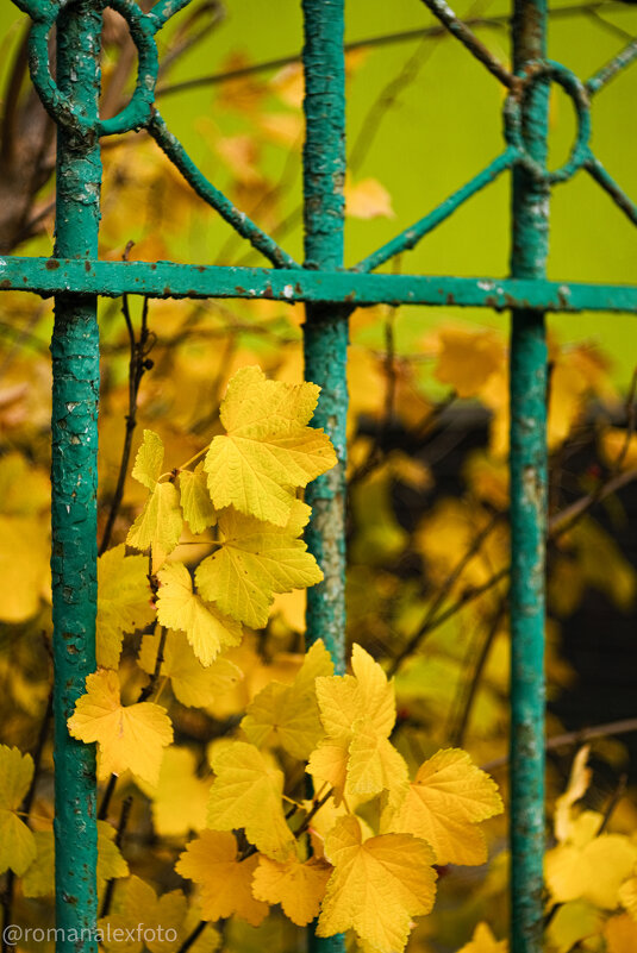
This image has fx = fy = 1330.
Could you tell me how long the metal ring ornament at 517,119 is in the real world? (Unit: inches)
2.9 in.
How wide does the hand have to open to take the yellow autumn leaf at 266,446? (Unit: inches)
2.7 in.
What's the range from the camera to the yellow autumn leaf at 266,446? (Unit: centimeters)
66.8 cm.
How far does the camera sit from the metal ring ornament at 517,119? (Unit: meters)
0.775 m.
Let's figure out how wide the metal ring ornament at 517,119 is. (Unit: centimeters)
5.0 cm.
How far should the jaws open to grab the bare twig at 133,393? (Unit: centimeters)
0.4 cm.
